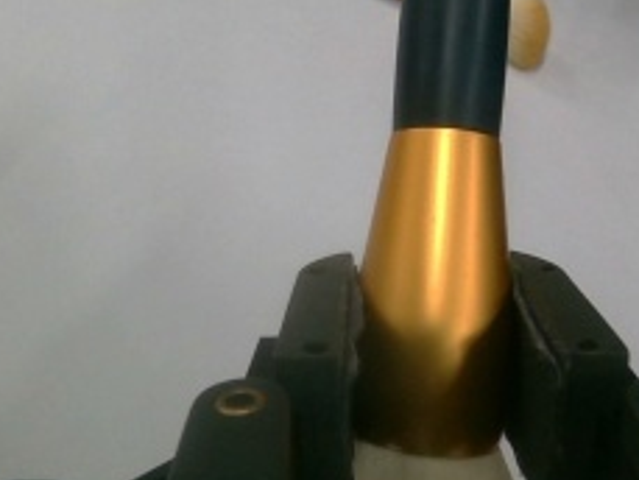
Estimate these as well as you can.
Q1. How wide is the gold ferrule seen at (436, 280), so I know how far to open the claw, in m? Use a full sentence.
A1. Edge to edge, the gold ferrule seen at (436, 280) spans 0.018 m.

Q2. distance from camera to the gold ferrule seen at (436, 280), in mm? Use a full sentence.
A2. Along the camera's viewing axis, the gold ferrule seen at (436, 280) is 74 mm out.

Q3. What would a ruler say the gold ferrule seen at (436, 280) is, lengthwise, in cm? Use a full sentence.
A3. Based on the photo, the length of the gold ferrule seen at (436, 280) is estimated at 4.0 cm.

